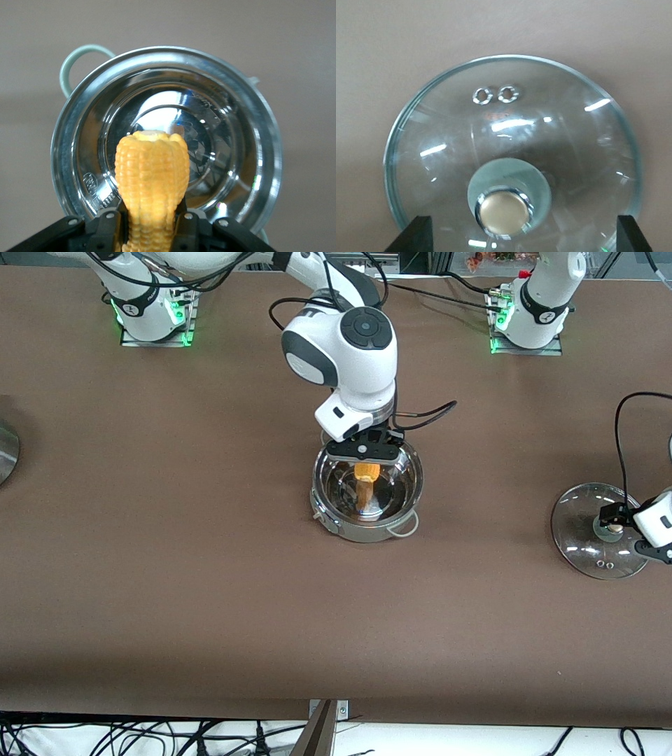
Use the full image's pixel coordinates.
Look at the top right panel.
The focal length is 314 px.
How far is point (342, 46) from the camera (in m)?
0.269
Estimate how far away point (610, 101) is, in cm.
27.5
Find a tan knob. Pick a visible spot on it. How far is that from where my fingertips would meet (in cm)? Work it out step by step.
Where the fingertips would meet: at (525, 223), depth ≈ 16.4 cm
Tan knob: at (504, 212), depth ≈ 23.8 cm
Ahead = object depth - fingertip depth = 23.8 - 16.4 = 7.4 cm
Right of the fingertips ≈ -2.1 cm
Down from the fingertips ≈ 2.0 cm
Total distance = √(ahead² + right² + down²) = √(7.4² + (-2.1)² + 2.0²) = 7.9 cm
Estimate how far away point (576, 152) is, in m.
0.285
